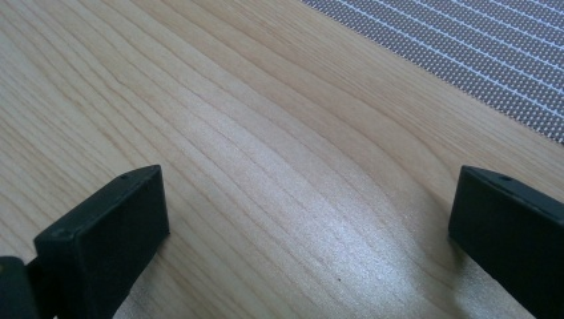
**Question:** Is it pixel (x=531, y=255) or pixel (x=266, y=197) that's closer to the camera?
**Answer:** Pixel (x=531, y=255).

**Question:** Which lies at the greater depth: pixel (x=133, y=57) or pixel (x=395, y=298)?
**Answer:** Pixel (x=133, y=57) sits farther back.

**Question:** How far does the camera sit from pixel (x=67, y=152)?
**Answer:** It's roughly 0.109 m from the lens.

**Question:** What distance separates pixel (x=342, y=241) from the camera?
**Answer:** Maybe 0.094 m.

